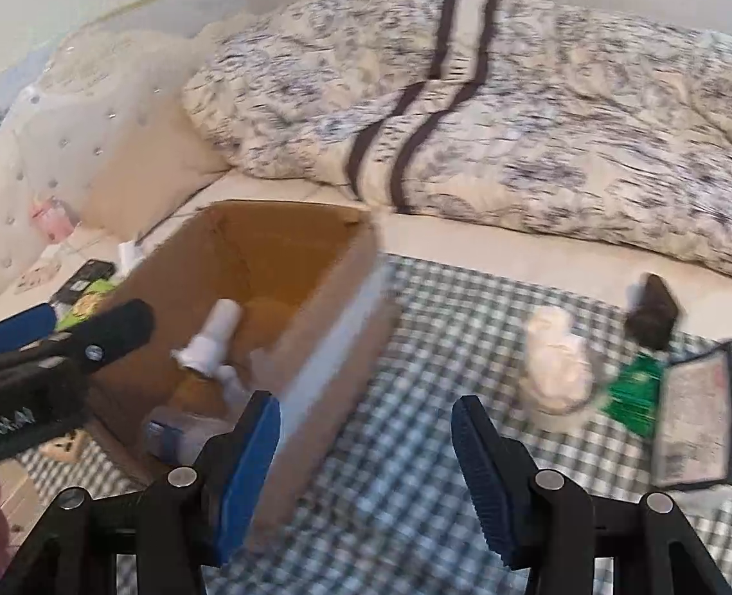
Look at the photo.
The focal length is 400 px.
[INFO] the surface at (172, 239) camera range: 15 inches
[INFO] the surface at (279, 458) distance to camera: 10 inches
[INFO] far object the surface at (87, 123) vs the white wad: the surface at (87, 123)
[INFO] green packet position in the image: (637, 392)
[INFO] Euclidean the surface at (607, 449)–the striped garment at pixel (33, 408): striped garment not found
